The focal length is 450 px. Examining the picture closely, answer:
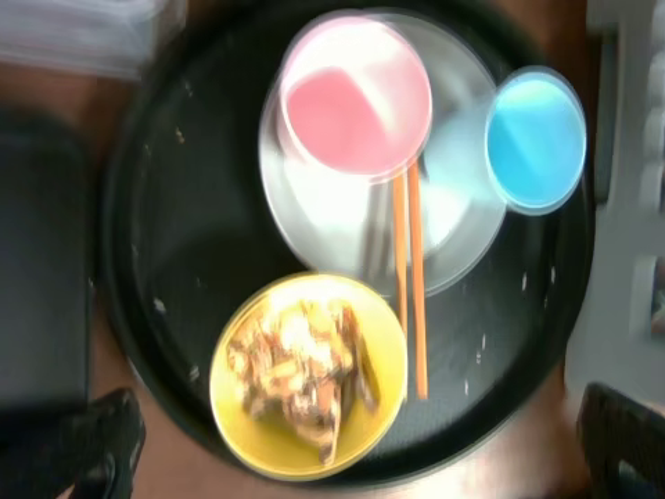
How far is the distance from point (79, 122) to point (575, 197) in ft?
1.182

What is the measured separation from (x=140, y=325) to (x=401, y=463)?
214 millimetres

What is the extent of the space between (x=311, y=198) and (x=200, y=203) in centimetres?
7.0

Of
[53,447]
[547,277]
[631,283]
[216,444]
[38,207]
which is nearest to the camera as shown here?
[53,447]

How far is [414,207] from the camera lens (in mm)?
307

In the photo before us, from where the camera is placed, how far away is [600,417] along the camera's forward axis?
84mm

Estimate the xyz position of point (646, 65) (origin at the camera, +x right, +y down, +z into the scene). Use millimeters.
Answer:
(238, -140, 323)

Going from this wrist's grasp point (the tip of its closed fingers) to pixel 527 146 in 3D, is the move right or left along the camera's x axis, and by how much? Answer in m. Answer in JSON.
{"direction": "right", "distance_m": 0.119}

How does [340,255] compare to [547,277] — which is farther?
[547,277]

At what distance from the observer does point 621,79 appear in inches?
13.40

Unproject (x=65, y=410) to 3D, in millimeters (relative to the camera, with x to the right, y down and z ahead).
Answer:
(-157, 95, 275)

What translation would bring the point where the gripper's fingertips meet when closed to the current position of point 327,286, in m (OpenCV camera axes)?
(-0.008, -0.012, 0.177)

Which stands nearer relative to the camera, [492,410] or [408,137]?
[408,137]

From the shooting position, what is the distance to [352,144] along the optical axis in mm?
296

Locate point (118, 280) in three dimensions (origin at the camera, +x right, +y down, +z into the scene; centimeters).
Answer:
(-12.2, 1.8, 26.6)

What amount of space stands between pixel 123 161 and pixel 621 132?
1.176 feet

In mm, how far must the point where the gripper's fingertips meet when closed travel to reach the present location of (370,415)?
214

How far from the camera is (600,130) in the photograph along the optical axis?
36.2cm

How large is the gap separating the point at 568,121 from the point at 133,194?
0.265m

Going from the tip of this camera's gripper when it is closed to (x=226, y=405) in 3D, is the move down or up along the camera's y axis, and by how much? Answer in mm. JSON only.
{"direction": "down", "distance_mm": 56}

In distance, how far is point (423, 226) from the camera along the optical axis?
332 mm

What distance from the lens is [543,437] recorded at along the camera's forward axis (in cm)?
39.0

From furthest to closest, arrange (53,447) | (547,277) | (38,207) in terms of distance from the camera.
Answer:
(547,277) > (38,207) > (53,447)

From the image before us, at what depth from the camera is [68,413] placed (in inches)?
10.83

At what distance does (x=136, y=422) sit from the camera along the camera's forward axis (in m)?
0.098

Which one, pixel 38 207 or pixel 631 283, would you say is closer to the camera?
pixel 38 207

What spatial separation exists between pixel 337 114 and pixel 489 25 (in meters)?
0.139
